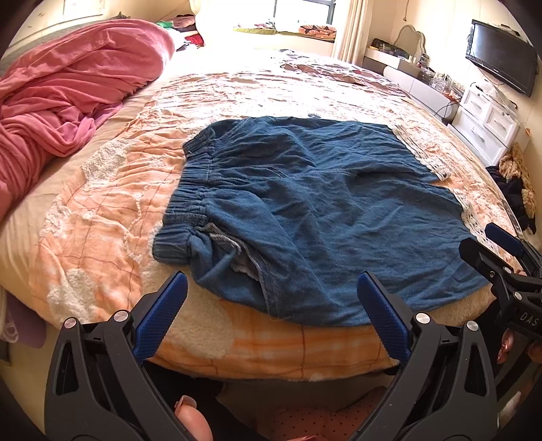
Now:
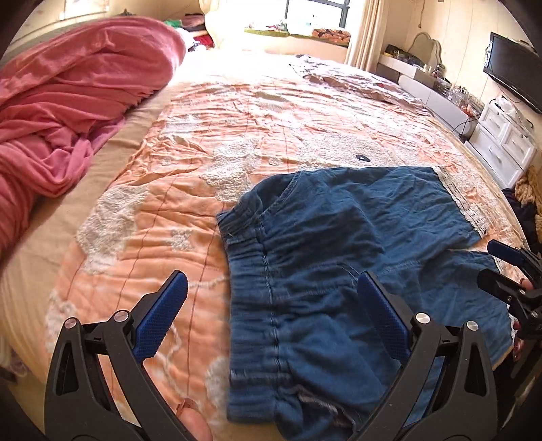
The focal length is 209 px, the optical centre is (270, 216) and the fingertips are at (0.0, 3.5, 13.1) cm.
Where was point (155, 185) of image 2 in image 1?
[144, 135]
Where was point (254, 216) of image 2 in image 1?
[208, 140]
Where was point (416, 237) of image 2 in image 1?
[347, 156]
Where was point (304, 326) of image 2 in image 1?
[227, 192]
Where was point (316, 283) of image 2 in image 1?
[246, 175]
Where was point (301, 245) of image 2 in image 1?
[238, 153]
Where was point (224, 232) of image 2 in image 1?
[186, 152]
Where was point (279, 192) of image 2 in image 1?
[230, 128]
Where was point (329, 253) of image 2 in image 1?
[262, 162]
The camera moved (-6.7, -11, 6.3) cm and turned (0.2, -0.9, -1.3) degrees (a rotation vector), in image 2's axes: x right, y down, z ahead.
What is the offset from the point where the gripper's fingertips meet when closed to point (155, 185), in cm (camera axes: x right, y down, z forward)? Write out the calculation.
Same point in image 1: (144, 135)
Lens distortion: too large to triangulate
Depth ≈ 25.7 cm
Right of the camera ≈ -16.0 cm
Down from the camera ≈ -4.3 cm
From the fingertips = (right, down, depth) − fingertips = (-16.0, -4.3, 25.7) − (0.0, 3.5, 13.1) = (-16.0, -7.8, 12.6) cm
Would the fingertips close on that exact spot? no
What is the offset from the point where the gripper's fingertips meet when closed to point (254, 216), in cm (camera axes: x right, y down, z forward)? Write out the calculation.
Same point in image 1: (208, 140)
Lens distortion: too large to triangulate
Depth ≈ 21.7 cm
Right of the camera = (x − centre x) × depth / focal length = (254 − 270) × 21.7 / 209 = -1.7 cm
Down from the camera = (y − centre y) × depth / focal length = (216 − 216) × 21.7 / 209 = 0.0 cm
From the fingertips = (right, down, depth) − fingertips = (-1.7, 0.0, 21.7) − (0.0, 3.5, 13.1) = (-1.7, -3.5, 8.6) cm
Would the fingertips close on that exact spot? no
